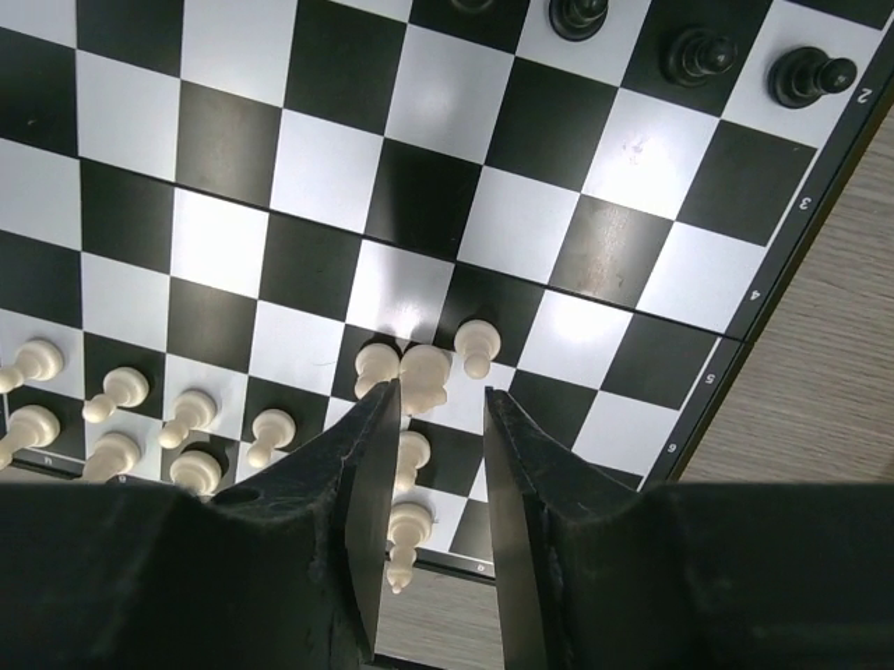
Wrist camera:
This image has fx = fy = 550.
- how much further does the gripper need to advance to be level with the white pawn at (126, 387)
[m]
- around 0.032 meters
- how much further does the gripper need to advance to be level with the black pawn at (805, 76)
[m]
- around 0.063 meters
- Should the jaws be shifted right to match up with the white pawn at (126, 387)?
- no
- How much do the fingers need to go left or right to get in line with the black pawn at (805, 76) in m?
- right 0.097 meters
